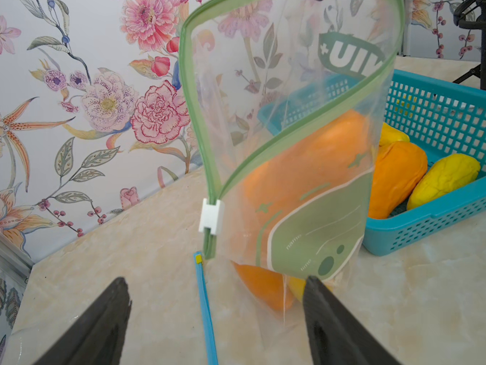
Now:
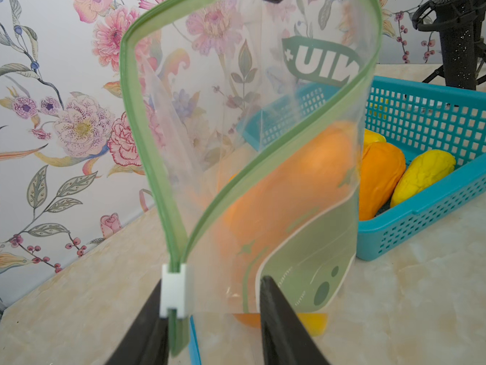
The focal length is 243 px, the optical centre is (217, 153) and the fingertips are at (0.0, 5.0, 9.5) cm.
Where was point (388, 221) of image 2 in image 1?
[405, 222]
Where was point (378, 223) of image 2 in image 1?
[394, 222]
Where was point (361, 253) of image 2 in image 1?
[372, 248]
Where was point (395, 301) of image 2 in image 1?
[402, 296]
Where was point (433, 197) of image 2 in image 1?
[453, 203]
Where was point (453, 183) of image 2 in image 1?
[475, 191]
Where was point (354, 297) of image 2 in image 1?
[362, 288]
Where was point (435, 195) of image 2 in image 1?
[455, 201]
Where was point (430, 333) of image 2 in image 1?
[432, 328]
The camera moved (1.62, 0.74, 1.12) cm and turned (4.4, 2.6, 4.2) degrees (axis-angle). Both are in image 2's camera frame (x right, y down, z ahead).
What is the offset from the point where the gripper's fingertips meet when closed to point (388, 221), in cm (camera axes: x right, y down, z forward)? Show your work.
Match in image 1: (405, 222)
Lens distortion: small, but non-square pixels can throw off triangulation
Depth ≈ 21.8 cm
Right of the camera ≈ 15.4 cm
Down from the camera ≈ 5.7 cm
From the fingertips = (right, down, depth) − fingertips = (15.4, 5.7, 21.8) − (0.0, 5.0, 9.5) = (15.4, 0.7, 12.3) cm
Is that point where the fingertips would close? no
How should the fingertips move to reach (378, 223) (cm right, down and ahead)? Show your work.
Match in image 1: (394, 222)
Lens distortion: small
Without the rotation = (394, 222) rotated by (-4.4, -2.6, -4.2) degrees = (387, 227)
Parallax in x = 387 − 378 = 9 px, too small to triangulate
Depth ≈ 22.1 cm
Right of the camera ≈ 14.7 cm
Down from the camera ≈ 5.9 cm
From the fingertips = (right, down, depth) − fingertips = (14.7, 5.9, 22.1) − (0.0, 5.0, 9.5) = (14.7, 0.9, 12.6) cm
Is that point where the fingertips would close? no
